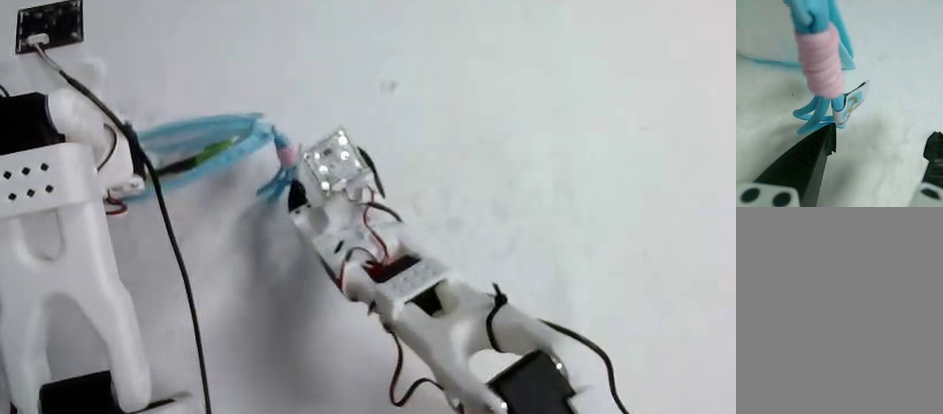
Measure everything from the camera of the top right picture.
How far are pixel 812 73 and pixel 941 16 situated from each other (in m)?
0.290

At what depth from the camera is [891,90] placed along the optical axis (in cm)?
21.8

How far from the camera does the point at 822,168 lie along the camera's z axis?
0.363 feet

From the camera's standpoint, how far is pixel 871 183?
16.4cm

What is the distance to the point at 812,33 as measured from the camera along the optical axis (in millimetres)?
81

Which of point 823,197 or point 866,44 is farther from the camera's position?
point 866,44

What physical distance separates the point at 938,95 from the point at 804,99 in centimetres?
14.8

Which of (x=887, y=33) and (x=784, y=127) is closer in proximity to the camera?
(x=784, y=127)

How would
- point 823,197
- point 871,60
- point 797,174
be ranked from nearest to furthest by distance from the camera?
point 797,174 → point 823,197 → point 871,60

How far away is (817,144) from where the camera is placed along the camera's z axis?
0.112 meters

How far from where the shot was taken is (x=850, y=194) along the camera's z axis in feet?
0.521

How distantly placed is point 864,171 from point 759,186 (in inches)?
4.27

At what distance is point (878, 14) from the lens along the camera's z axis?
11.57 inches

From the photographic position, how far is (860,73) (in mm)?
230

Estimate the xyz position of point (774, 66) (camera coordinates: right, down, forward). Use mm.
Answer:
(-76, -44, 232)

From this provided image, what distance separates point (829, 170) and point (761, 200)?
10.1cm

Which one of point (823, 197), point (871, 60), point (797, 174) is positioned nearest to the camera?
point (797, 174)

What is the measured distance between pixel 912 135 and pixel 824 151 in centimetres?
10.9

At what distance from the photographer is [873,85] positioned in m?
0.220

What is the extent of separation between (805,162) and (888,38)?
22.1cm

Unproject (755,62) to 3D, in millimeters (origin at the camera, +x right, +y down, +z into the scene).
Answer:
(-99, -48, 235)

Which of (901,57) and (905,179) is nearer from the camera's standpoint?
(905,179)

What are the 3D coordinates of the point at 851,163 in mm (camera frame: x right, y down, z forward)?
(11, 53, 173)
